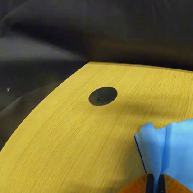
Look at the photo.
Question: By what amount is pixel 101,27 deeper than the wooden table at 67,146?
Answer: 6.6 centimeters, approximately.

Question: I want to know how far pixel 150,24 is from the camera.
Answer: Looks like 20.5 centimeters.

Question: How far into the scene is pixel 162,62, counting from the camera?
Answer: That's 26.9 centimeters.

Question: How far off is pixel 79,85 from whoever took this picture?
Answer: Roughly 32.2 centimeters from the viewpoint.

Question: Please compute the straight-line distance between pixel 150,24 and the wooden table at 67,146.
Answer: Straight line: 25.0 centimeters.

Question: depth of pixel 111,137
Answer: Pixel 111,137 sits about 18.5 centimeters away.

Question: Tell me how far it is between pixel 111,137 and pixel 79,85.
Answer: Just about 17.3 centimeters.

